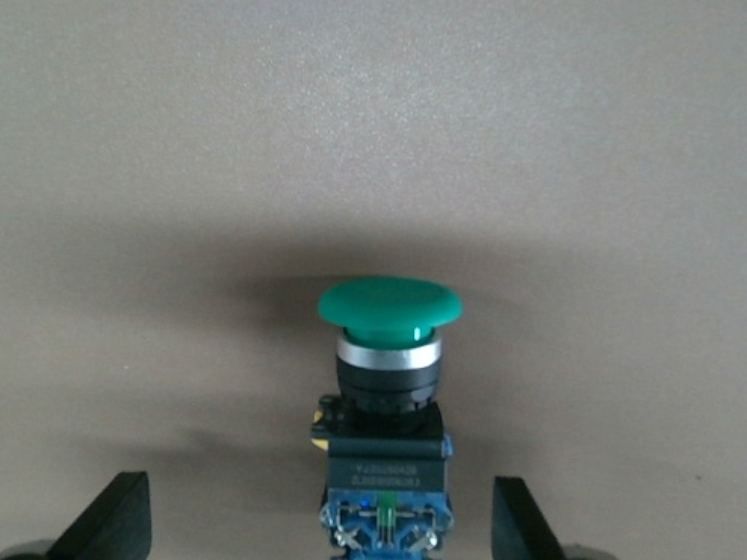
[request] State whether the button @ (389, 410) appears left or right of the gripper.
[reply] right
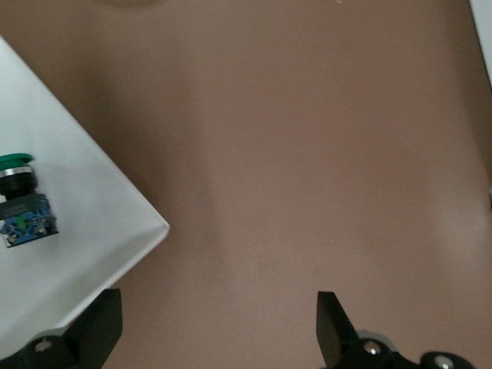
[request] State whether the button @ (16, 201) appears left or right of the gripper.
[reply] left
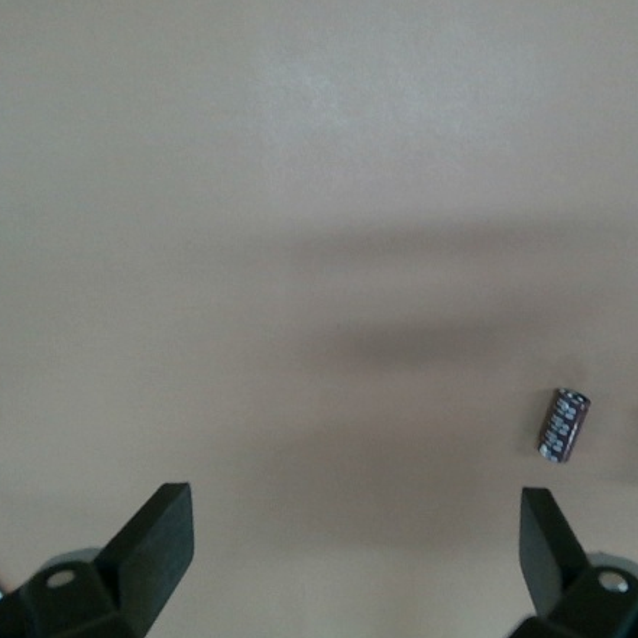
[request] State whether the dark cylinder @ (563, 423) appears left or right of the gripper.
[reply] right
